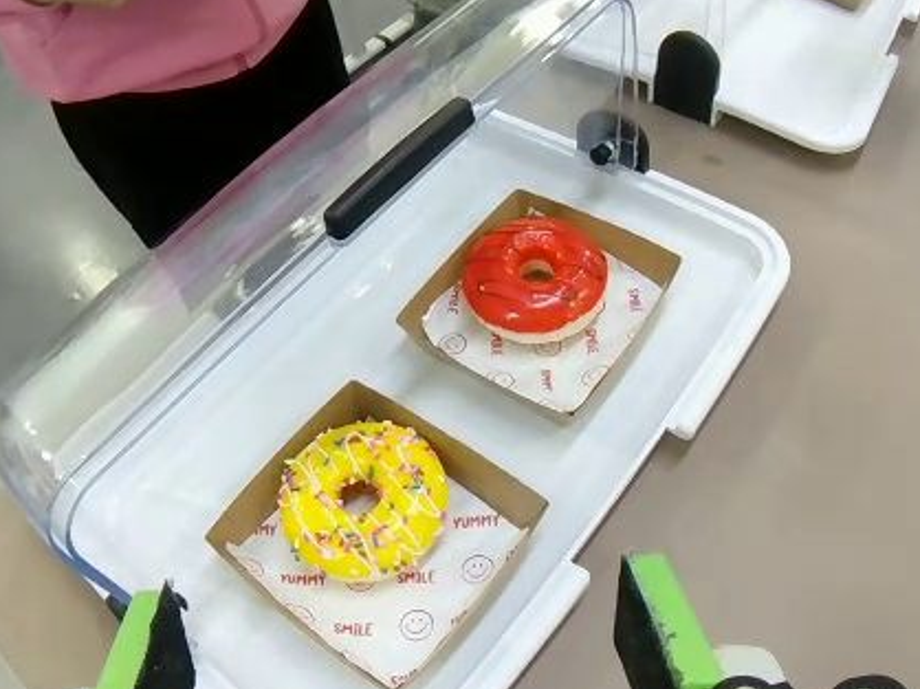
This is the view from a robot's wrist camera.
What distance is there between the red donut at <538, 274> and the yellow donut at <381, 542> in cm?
20.1
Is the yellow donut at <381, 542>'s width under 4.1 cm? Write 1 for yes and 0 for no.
0
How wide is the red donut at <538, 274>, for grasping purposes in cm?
9.2
